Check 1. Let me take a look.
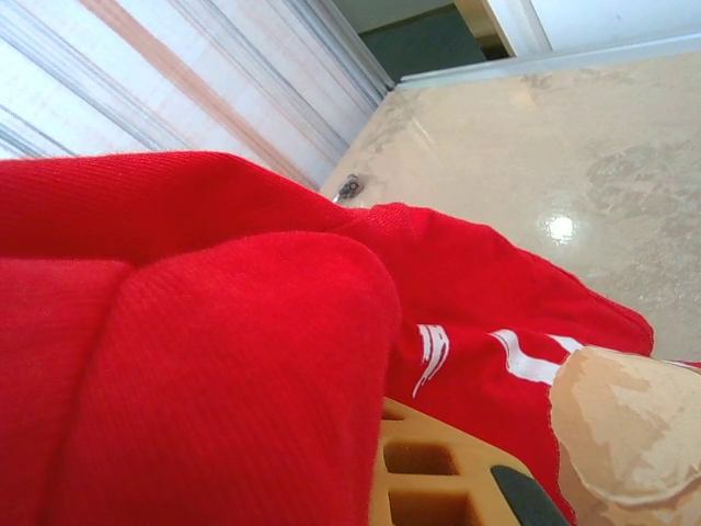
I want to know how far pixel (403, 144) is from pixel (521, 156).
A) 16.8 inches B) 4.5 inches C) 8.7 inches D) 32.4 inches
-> C
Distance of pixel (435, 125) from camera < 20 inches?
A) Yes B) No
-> B
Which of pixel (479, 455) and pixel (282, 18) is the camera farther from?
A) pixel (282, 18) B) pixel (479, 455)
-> A
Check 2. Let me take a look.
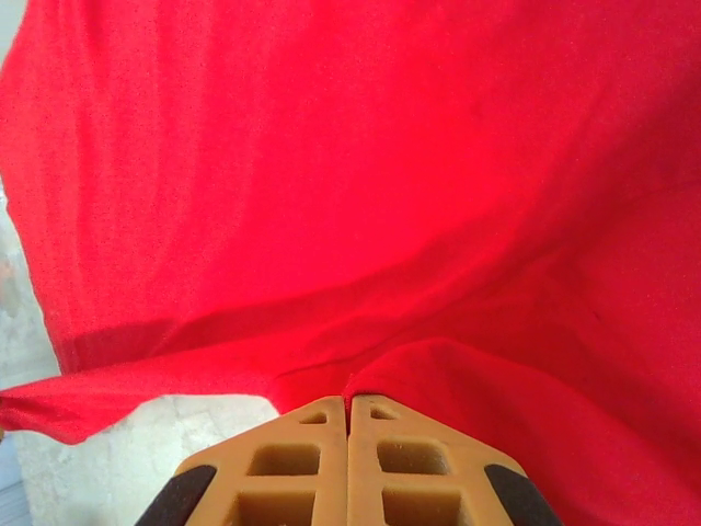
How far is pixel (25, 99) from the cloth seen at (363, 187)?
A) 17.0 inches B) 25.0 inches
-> A
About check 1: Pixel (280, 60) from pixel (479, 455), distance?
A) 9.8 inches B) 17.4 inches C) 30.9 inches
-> C
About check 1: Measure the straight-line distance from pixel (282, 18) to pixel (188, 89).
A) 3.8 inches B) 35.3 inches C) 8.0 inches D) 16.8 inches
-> C
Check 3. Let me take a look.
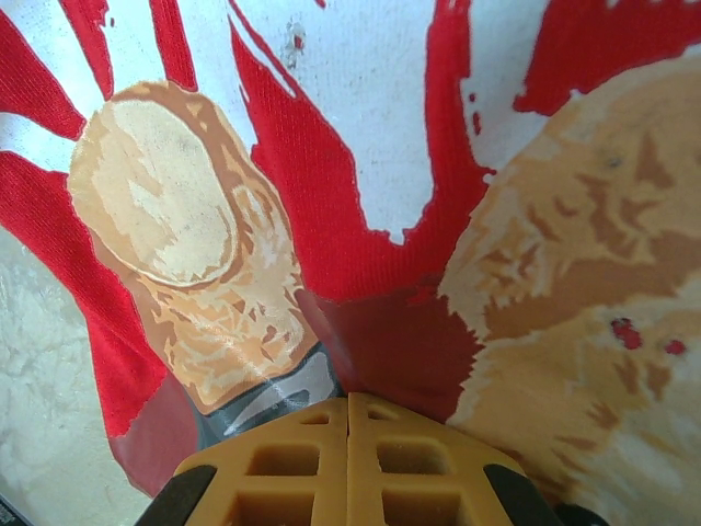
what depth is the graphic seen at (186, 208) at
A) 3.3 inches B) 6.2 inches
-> A
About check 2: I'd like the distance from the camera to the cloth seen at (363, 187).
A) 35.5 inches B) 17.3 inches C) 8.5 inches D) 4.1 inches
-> C
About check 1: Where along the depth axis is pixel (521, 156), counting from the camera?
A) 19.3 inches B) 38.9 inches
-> A
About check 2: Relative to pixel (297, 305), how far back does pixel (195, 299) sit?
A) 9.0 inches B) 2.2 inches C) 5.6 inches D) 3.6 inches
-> B
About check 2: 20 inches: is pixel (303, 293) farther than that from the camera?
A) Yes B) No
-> B
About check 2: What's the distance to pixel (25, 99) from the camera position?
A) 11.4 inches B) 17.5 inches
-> B
